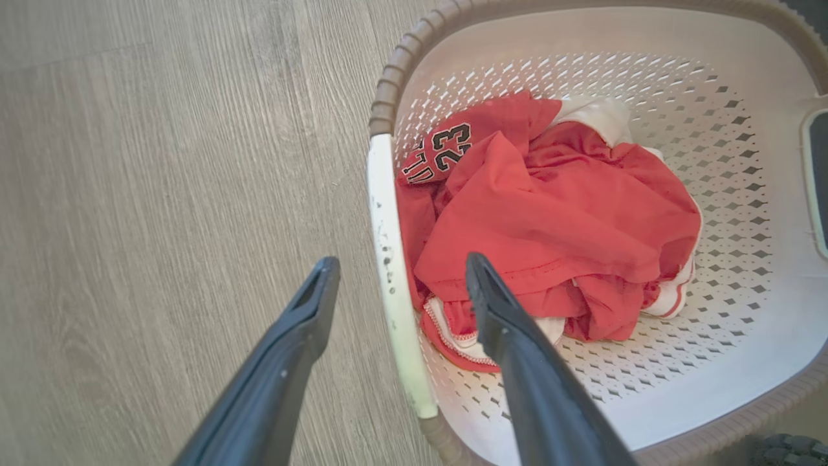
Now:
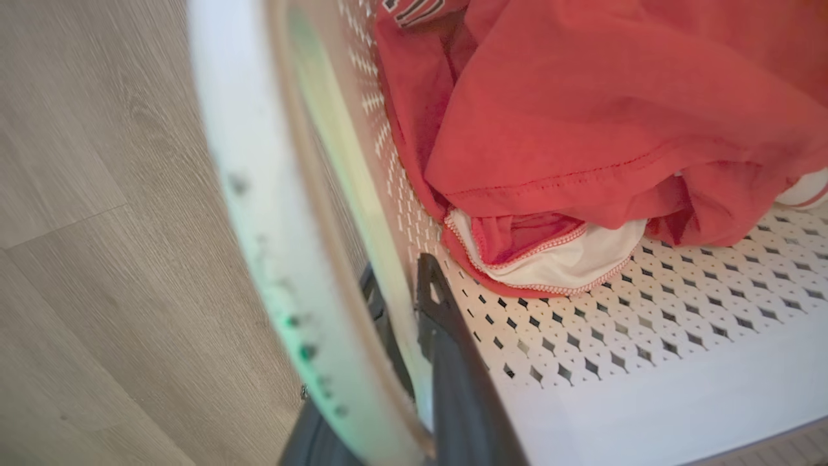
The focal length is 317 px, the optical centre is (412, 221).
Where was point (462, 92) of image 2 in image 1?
moved
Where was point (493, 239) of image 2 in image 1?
moved
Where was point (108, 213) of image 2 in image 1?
out of view
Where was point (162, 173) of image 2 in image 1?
[83, 426]
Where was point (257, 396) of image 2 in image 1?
out of view
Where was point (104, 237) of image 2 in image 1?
out of view
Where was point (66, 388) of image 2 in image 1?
out of view
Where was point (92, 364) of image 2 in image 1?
out of view
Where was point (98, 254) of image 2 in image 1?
out of view
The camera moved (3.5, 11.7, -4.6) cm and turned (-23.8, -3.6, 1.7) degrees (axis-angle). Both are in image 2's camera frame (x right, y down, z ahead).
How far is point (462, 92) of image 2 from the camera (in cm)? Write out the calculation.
Match in image 1: it moved, so can't triangulate
Depth by eye ≈ 12.3 cm
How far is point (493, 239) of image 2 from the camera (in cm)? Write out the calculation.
Match in image 1: it moved, so can't triangulate
Depth by eye ≈ 16.2 cm
